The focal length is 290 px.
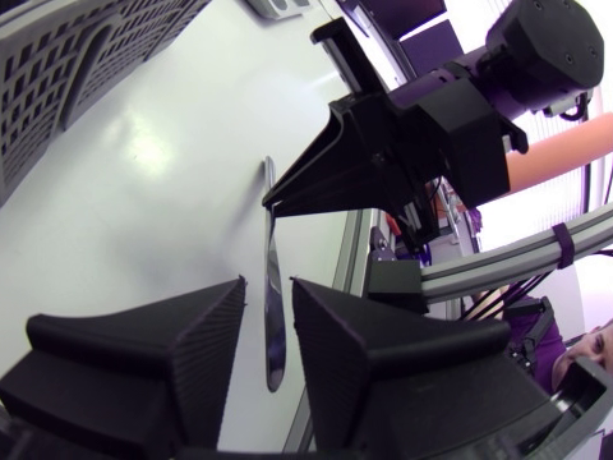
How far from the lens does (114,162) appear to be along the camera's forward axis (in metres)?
0.147

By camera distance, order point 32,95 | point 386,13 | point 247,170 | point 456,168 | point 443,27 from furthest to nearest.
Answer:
point 443,27, point 386,13, point 247,170, point 456,168, point 32,95

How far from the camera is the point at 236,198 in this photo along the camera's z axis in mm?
232

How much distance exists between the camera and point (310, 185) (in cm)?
17.3

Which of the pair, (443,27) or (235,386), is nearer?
(235,386)

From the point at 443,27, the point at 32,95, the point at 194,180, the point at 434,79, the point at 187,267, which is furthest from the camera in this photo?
the point at 443,27

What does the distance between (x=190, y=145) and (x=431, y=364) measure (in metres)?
0.214

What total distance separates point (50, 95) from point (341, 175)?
0.505 feet

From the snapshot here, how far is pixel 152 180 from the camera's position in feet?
0.556

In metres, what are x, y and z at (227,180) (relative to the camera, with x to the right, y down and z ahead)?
(-0.064, -0.040, 0.227)

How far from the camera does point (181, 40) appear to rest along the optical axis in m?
0.217

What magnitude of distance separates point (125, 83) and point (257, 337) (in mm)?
219

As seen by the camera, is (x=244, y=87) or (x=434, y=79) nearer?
(x=434, y=79)

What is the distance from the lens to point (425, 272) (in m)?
0.284

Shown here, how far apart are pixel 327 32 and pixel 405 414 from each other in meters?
0.164

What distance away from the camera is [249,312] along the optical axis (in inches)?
8.38

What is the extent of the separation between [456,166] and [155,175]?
177mm

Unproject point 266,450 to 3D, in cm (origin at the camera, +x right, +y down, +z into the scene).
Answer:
(-2.5, 18.1, 18.5)

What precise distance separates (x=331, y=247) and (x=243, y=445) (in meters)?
0.230

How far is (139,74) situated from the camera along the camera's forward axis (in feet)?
0.567

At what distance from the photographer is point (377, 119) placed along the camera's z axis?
0.489 feet

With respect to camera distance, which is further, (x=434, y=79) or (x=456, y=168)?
(x=434, y=79)

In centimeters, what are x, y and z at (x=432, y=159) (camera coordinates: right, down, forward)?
(7.5, -4.0, 15.6)
